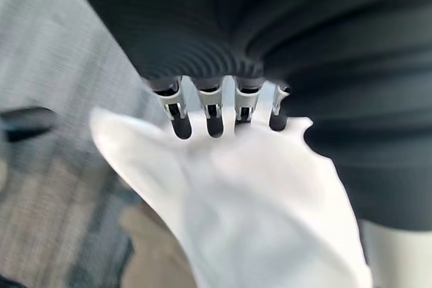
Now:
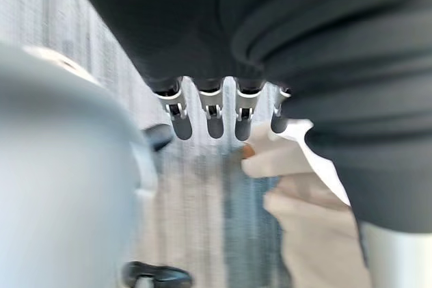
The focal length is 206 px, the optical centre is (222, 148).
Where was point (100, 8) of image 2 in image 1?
on the gripper
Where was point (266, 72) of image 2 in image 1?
on the gripper
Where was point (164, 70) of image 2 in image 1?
on the gripper
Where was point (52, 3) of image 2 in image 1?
out of view
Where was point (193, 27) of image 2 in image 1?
on the gripper
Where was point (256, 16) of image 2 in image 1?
on the gripper
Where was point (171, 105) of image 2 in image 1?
on the gripper
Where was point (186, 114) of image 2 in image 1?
on the gripper
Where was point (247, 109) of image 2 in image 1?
on the gripper
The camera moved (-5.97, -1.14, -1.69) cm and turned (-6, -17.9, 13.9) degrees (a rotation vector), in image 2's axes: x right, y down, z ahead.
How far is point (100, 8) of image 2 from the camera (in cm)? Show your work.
Same point in image 1: it moves with the camera, so can't triangulate
Depth ≈ 6.4 cm
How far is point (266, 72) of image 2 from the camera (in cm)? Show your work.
Same point in image 1: it moves with the camera, so can't triangulate
Depth ≈ 7.3 cm
